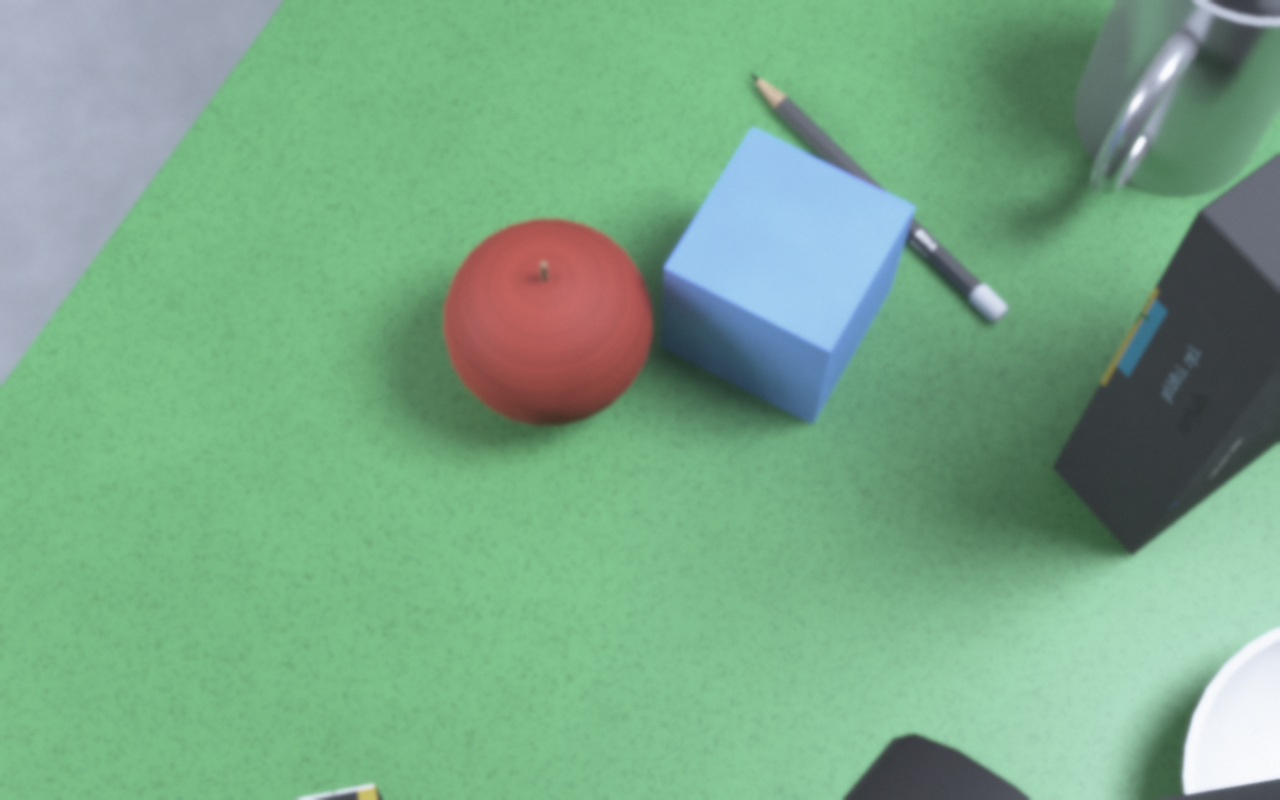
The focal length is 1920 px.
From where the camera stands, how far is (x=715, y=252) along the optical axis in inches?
24.75

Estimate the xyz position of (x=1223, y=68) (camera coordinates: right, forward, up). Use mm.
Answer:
(191, 630, 109)

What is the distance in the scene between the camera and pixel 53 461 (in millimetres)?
663

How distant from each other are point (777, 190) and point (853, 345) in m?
0.07

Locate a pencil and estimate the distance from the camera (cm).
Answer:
[916, 229], 69.3 cm

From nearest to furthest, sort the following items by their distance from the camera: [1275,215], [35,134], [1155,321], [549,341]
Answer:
[1275,215] → [1155,321] → [549,341] → [35,134]

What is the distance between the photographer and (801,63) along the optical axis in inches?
28.71

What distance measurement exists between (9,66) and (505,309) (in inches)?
47.68

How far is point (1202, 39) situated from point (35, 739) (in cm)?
44.1

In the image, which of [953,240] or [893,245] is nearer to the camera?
[893,245]

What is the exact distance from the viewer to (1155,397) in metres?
0.57

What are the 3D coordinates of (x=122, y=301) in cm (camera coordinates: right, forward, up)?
(-18.5, 68.7, 3.5)

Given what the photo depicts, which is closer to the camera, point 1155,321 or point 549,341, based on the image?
point 1155,321

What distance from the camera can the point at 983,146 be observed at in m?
0.72

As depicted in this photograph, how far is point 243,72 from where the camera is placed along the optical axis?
0.72m

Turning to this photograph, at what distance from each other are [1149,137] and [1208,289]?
0.586 feet

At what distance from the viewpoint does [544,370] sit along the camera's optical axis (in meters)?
0.62

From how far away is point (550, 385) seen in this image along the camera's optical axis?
622 millimetres
